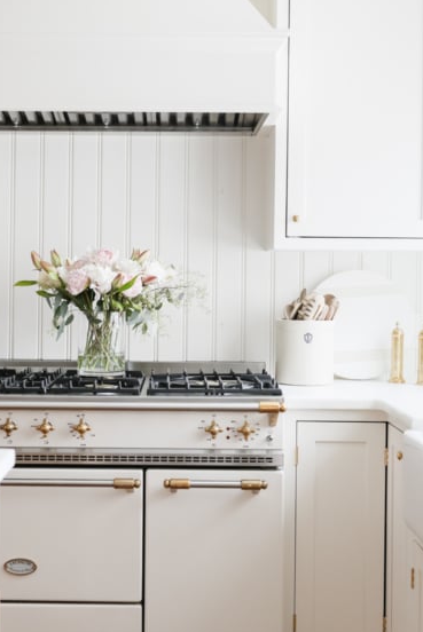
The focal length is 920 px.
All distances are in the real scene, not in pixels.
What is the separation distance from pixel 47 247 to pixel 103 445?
0.93 metres

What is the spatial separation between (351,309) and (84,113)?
1141mm

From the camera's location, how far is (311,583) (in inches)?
107

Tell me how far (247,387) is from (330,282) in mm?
716

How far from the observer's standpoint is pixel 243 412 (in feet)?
8.69

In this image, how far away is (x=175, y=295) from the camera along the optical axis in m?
3.17

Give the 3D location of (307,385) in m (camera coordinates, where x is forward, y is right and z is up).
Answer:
(3.02, 0.31, -0.23)

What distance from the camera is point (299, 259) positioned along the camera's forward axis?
10.9 ft

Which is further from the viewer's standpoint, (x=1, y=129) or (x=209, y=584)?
(x=1, y=129)

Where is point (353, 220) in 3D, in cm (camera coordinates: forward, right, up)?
(299, 45, 30)

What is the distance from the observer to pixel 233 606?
2.64 m

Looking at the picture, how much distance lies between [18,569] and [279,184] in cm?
143

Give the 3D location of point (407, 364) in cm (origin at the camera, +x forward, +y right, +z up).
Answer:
(329, 69, -17)

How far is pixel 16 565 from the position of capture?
261cm

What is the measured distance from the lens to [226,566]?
2645 mm

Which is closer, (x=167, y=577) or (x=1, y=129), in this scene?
(x=167, y=577)

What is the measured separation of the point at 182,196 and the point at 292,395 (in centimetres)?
91

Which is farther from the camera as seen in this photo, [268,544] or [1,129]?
[1,129]

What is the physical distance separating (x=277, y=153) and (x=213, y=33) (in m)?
0.42

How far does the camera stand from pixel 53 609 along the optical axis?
2.61m

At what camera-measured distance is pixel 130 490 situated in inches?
103
